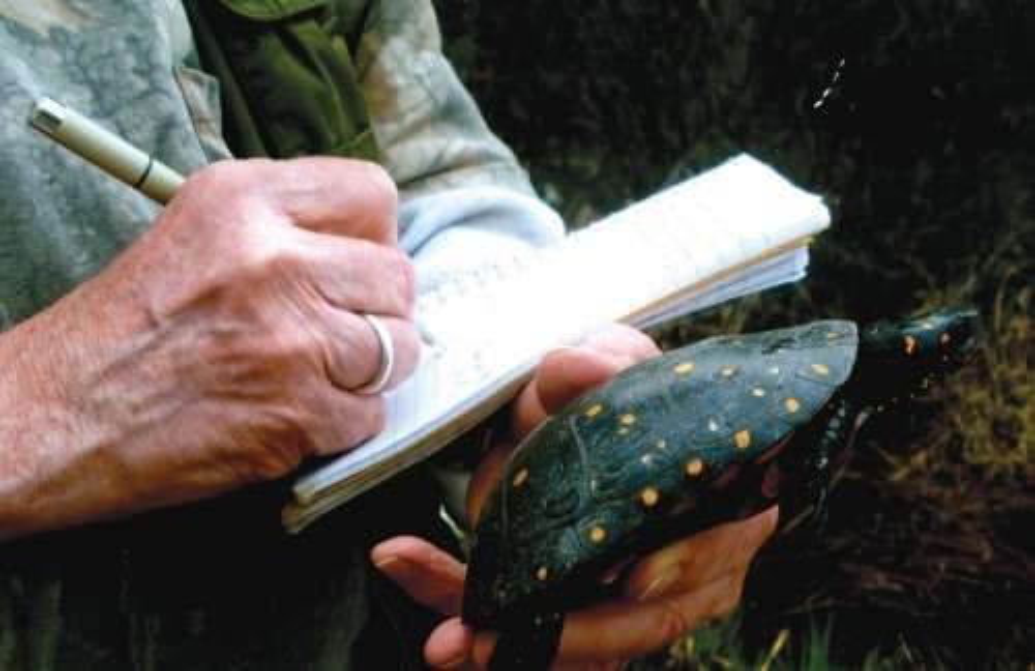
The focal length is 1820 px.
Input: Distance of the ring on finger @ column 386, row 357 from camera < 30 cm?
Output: no
